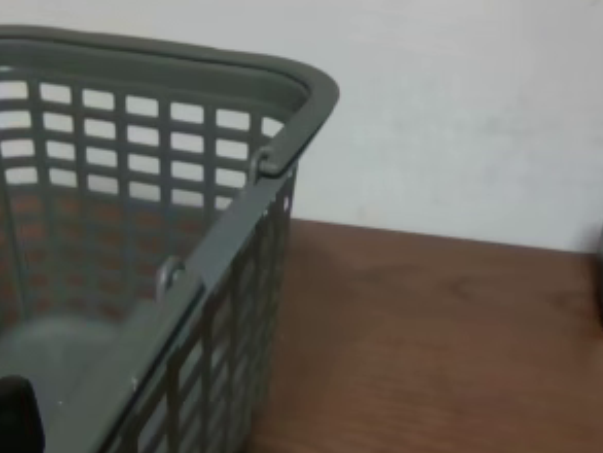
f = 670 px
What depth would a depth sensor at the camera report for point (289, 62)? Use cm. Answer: 44.8 cm
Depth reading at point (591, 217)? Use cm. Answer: 74.7 cm
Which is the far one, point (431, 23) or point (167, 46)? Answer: point (431, 23)
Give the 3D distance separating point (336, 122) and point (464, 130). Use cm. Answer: 14.4 cm
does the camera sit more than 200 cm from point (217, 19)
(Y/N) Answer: N
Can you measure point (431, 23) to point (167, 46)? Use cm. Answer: 31.7 cm
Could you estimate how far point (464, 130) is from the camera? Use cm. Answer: 72.9 cm
